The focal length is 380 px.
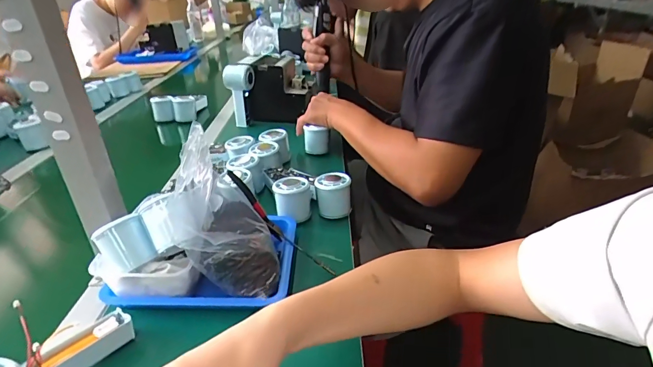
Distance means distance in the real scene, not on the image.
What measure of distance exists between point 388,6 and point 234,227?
0.49 meters

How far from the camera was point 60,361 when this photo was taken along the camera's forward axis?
0.35 meters

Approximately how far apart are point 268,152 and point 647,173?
1.45 metres

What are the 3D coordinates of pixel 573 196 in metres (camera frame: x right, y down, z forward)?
(0.908, 0.049, 1.390)

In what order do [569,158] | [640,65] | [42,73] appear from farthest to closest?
1. [640,65]
2. [569,158]
3. [42,73]

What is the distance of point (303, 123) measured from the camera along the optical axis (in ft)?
2.58

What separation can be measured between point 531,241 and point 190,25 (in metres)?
2.03

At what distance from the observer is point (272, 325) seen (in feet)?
1.00

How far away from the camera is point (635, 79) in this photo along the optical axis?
2211 millimetres

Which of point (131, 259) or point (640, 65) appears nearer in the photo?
point (131, 259)

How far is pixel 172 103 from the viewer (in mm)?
938

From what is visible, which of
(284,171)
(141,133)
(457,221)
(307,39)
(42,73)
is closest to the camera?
(42,73)

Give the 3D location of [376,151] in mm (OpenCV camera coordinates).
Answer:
(85, -54, 640)

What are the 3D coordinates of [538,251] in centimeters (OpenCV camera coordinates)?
(19.2, 6.1, 34.3)

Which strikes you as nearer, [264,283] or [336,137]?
[264,283]

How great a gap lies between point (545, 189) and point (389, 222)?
3.085 feet

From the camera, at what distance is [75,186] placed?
1.442 ft

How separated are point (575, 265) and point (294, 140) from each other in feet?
1.88

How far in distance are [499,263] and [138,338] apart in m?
0.39

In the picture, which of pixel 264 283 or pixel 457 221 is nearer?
pixel 264 283

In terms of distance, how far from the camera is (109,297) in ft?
1.40

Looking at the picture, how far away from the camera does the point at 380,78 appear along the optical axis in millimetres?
907

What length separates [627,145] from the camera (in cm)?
160.7
